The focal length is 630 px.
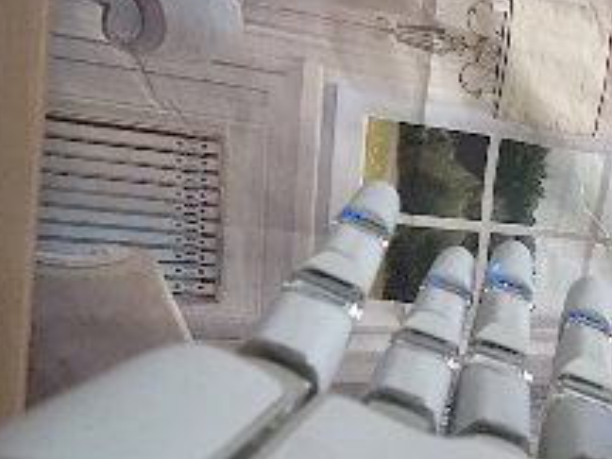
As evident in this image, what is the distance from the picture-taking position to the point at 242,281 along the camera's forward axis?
646mm

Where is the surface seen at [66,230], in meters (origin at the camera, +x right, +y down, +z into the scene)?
(-0.186, 0.005, 0.644)

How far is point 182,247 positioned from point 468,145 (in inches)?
10.87

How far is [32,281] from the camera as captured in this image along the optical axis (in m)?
0.625

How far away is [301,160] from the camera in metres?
0.627

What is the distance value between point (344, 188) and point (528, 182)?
0.603 feet

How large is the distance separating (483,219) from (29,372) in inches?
16.28

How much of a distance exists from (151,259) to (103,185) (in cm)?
6.7

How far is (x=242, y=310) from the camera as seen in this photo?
2.133 feet

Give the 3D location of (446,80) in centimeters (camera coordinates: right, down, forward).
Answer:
(13.3, -13.2, 60.7)

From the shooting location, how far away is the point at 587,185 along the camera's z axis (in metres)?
0.613

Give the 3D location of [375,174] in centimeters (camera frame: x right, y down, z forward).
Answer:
(6.9, -4.9, 62.7)

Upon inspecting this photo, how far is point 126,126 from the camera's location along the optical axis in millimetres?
626

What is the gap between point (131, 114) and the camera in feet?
2.051

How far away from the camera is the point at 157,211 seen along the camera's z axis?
63.8cm

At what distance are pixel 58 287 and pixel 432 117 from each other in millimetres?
350

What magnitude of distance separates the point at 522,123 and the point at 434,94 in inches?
3.53

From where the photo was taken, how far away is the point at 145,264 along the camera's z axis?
0.645m
